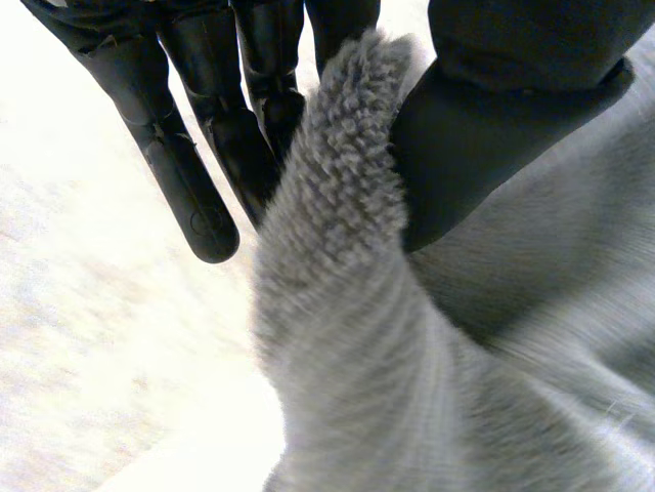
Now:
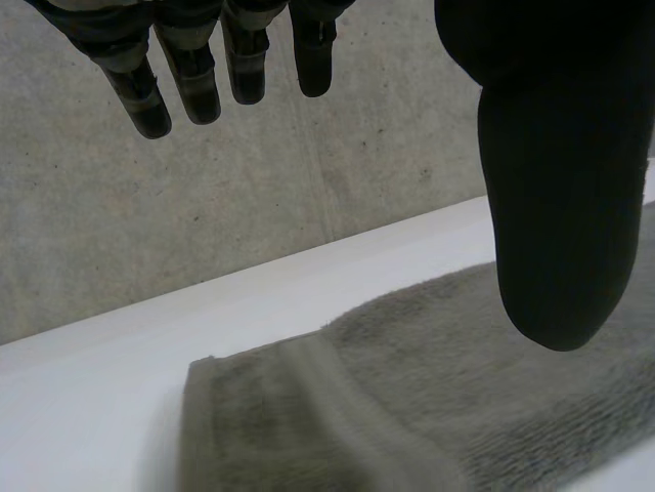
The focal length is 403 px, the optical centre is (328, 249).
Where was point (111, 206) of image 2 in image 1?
[43, 404]
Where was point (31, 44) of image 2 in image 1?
out of view
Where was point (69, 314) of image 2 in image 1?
out of view
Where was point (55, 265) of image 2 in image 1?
out of view
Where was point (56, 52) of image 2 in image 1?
out of view
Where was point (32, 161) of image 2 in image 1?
out of view
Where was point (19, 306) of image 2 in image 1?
out of view
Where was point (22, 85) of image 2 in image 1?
out of view
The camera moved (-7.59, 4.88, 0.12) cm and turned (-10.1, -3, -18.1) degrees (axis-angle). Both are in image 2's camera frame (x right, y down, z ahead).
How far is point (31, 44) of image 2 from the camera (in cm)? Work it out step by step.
Match in image 1: out of view, so can't triangulate
Depth by eye ≈ 52.4 cm
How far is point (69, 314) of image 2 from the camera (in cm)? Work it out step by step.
Match in image 1: out of view, so can't triangulate
Depth by eye ≈ 58.2 cm
